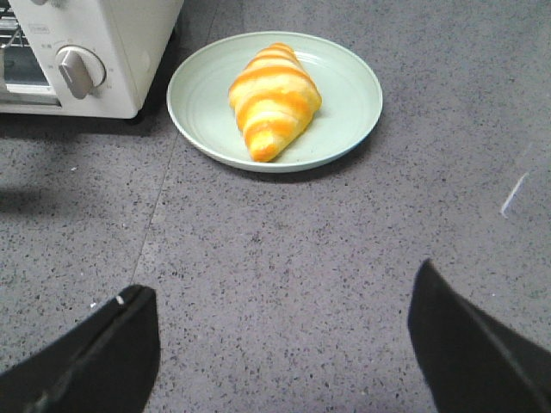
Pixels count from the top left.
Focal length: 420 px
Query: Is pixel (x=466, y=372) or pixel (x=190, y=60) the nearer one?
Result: pixel (x=466, y=372)
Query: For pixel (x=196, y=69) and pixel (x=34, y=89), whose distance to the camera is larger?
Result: pixel (x=196, y=69)
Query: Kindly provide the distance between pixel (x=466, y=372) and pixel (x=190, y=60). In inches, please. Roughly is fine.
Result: approx. 15 in
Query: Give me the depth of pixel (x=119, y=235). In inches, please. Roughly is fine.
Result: approx. 13 in
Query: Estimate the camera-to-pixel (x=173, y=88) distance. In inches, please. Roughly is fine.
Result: approx. 16 in
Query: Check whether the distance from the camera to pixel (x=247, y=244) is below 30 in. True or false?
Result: true
